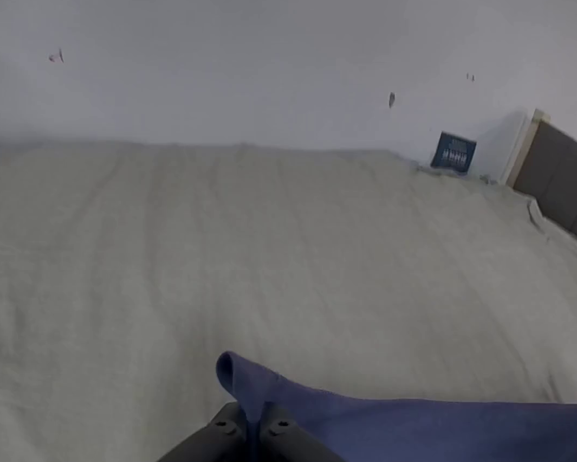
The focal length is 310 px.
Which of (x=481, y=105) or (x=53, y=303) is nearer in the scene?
(x=53, y=303)

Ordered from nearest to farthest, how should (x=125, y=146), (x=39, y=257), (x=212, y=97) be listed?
1. (x=39, y=257)
2. (x=125, y=146)
3. (x=212, y=97)

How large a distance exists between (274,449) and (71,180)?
67.3cm

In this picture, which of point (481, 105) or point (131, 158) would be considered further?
point (481, 105)

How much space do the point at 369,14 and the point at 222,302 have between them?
33.31 inches

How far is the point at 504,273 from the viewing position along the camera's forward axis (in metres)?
0.52

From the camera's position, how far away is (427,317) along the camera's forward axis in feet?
1.30

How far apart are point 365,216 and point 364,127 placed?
458mm

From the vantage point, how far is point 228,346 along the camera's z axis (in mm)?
306

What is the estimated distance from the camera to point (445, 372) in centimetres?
32.5

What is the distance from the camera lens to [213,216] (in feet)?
1.64

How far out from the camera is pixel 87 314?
296mm

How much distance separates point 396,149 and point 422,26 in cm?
41.5

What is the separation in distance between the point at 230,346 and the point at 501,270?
54.3 cm

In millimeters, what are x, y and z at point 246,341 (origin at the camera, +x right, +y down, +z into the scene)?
(-44, 119, 316)

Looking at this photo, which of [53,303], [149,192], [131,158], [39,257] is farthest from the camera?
[131,158]

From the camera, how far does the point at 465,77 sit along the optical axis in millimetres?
854

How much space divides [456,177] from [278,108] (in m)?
0.62

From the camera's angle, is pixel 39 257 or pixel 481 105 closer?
pixel 39 257

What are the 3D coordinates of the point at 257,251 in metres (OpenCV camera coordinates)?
(-0.045, 0.029, 0.444)

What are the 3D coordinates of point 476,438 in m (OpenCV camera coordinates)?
(0.197, 0.197, 0.224)

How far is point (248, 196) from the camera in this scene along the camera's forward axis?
575 millimetres

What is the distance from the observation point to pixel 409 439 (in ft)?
0.73
